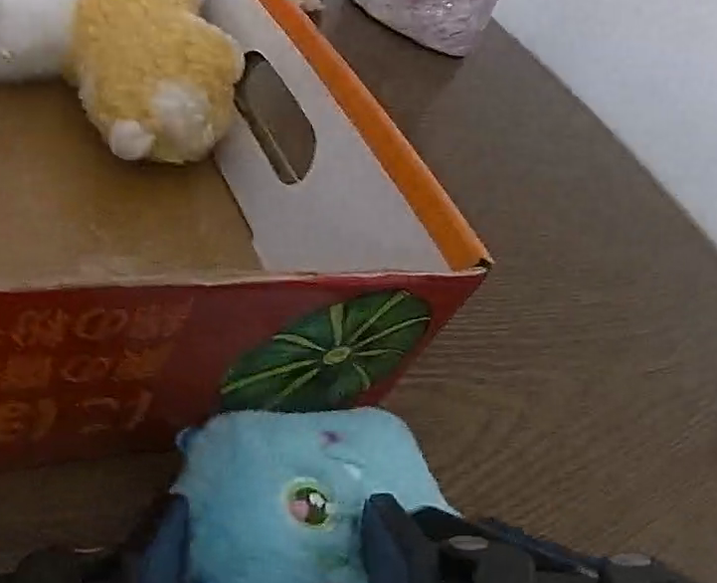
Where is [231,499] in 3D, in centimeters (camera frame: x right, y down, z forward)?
(-2.5, 4.2, 14.5)

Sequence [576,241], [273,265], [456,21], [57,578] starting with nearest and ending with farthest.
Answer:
[57,578]
[273,265]
[576,241]
[456,21]

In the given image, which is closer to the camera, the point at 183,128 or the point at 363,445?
the point at 363,445

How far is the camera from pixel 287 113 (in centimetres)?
25.9

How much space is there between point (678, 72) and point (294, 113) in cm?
47.4

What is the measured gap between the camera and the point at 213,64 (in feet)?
0.817

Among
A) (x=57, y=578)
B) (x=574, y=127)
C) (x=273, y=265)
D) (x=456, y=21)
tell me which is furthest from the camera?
(x=574, y=127)

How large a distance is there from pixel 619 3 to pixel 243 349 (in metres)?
0.609

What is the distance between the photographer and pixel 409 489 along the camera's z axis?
16.3 cm

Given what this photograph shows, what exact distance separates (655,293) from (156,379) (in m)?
0.352

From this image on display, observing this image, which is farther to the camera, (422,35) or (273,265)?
(422,35)

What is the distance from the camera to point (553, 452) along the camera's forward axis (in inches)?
10.77

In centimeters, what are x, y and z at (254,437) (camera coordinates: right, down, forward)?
(-2.2, 3.2, 15.8)

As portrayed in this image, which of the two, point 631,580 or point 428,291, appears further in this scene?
point 428,291

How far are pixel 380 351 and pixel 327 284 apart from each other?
0.043m

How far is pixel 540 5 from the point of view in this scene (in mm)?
697

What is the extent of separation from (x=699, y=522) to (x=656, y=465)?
3.3cm

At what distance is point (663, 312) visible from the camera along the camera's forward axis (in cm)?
41.4

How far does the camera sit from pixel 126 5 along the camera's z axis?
247mm

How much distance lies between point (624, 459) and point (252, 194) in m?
0.186

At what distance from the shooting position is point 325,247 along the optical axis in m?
0.240

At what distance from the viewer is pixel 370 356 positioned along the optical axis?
0.645 feet

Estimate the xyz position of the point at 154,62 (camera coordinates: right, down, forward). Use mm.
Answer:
(-68, -80, 241)
